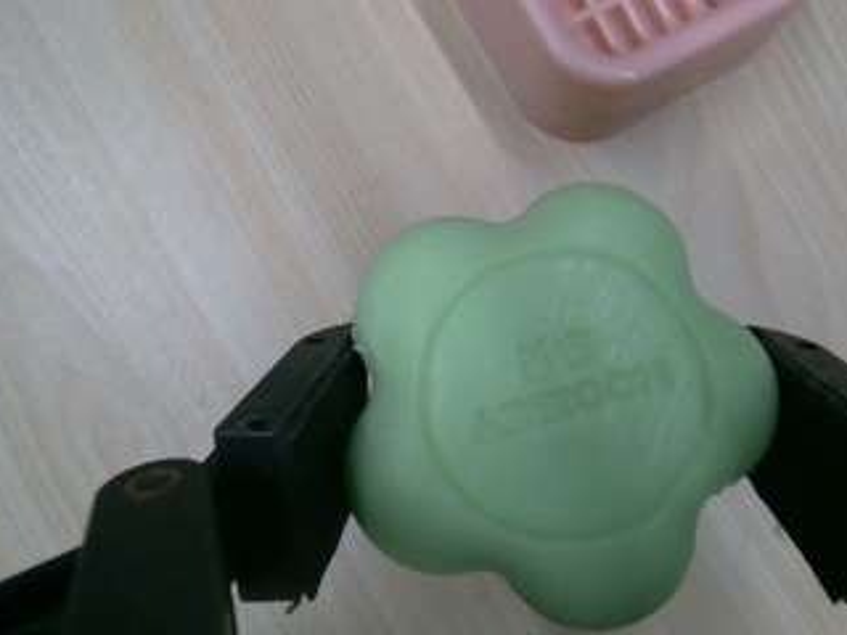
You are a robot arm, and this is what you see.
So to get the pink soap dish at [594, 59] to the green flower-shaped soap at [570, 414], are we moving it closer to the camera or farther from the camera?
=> closer
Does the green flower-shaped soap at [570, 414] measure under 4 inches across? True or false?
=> True
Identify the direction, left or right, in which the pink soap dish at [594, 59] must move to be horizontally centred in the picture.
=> left
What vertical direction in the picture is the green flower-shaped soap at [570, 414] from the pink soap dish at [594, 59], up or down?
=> down
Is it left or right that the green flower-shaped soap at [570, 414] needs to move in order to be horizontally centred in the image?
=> left
